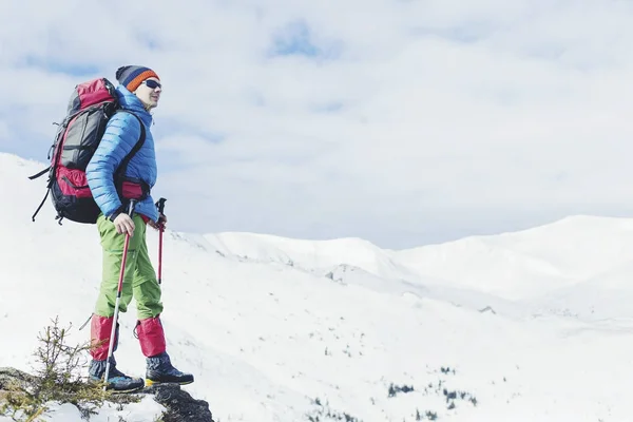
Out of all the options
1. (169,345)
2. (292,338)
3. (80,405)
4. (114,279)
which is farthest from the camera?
(292,338)

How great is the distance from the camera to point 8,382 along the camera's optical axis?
4.54 meters

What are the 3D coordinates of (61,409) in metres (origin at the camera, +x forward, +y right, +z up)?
(3.92, -1.68, -1.31)

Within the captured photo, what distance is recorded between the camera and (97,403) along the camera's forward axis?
4.09 metres

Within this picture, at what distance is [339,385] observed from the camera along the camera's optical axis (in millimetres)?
18250

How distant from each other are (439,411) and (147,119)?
46.8 feet

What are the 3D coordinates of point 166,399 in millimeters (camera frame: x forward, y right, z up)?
(5023, -1272, -1593)

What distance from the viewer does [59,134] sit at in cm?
490

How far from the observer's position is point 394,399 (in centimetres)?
1777

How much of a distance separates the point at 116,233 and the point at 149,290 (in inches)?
26.5

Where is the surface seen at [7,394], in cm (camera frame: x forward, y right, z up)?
(365, -190, -113)

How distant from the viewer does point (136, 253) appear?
16.6 ft

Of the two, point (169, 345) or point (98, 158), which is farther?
point (169, 345)

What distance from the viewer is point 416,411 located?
54.7 ft

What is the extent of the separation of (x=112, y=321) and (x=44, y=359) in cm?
120

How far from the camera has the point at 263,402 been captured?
47.7ft

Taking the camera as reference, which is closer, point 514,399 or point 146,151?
point 146,151

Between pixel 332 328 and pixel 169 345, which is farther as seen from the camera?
pixel 332 328

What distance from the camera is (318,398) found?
16500mm

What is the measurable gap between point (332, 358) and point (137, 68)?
649 inches

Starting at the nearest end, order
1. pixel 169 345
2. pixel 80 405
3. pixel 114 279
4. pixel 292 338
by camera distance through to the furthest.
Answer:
1. pixel 80 405
2. pixel 114 279
3. pixel 169 345
4. pixel 292 338

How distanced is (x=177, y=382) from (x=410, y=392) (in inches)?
557

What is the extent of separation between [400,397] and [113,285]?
1459 cm
